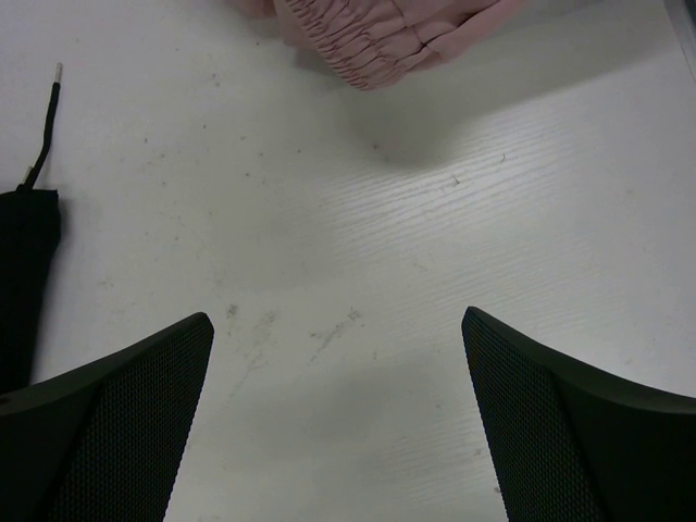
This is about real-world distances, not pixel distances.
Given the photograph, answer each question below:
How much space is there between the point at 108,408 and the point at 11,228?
0.35 m

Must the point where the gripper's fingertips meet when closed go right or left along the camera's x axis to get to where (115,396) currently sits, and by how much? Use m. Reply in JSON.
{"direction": "left", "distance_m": 0.044}

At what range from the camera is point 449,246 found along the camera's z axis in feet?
1.04

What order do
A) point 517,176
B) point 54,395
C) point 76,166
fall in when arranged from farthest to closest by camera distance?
point 76,166 → point 517,176 → point 54,395

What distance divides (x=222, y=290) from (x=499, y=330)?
264mm

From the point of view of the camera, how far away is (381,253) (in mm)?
324

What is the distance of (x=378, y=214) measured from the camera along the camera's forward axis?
0.33 metres

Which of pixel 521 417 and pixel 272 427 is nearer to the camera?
pixel 521 417

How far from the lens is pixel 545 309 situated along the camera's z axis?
30.7 centimetres

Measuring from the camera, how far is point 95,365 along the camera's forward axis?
0.318 feet

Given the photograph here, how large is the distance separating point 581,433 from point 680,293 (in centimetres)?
29.5

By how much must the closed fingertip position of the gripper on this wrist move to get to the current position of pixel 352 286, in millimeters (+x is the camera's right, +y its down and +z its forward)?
(7, -3, 177)

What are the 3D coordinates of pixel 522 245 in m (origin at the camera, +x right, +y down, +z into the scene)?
(0.126, -0.014, 0.310)

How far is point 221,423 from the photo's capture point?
337 mm

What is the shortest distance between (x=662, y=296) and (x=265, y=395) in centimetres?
29.9

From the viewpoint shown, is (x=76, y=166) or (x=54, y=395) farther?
(x=76, y=166)

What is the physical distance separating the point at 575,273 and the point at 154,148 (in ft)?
1.12

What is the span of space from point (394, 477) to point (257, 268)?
0.624ft

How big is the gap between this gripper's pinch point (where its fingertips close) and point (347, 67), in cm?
12.9

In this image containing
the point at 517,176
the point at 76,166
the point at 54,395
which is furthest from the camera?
the point at 76,166

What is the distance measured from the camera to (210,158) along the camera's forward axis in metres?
0.34

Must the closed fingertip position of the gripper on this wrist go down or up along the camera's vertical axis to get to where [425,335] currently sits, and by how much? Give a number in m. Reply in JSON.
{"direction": "down", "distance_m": 0.033}

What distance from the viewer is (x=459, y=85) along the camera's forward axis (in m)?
0.32

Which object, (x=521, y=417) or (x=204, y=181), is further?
(x=204, y=181)

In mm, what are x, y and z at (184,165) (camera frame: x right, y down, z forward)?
(-135, -81, 346)

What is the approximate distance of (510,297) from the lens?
311 mm

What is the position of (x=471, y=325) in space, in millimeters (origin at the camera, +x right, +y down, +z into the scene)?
(39, 19, 136)
